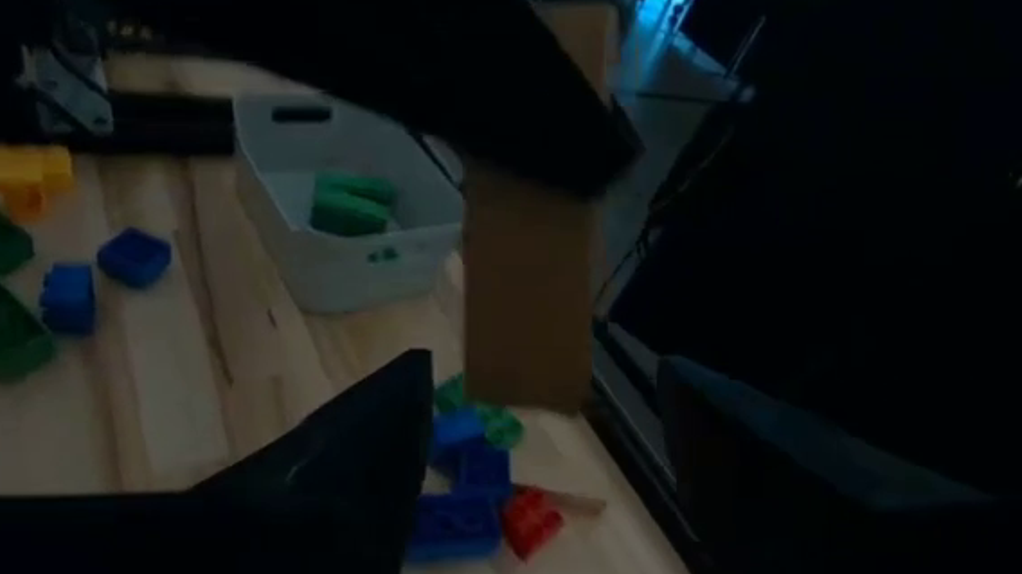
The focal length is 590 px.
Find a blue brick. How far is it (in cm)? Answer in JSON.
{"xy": [134, 260], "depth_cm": 39.2}
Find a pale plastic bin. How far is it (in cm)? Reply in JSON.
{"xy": [340, 281], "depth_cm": 42.3}
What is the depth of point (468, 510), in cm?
34.7
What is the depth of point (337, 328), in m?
0.441
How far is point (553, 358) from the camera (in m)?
0.109
